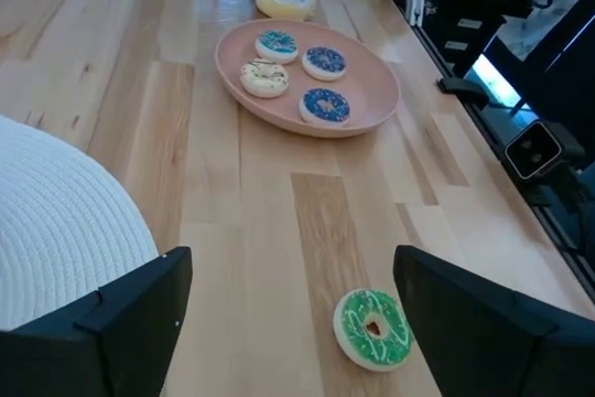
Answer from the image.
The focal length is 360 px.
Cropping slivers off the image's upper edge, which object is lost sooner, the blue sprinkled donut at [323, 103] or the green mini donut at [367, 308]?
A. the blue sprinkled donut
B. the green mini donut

A

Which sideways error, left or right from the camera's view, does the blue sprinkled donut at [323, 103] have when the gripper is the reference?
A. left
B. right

B

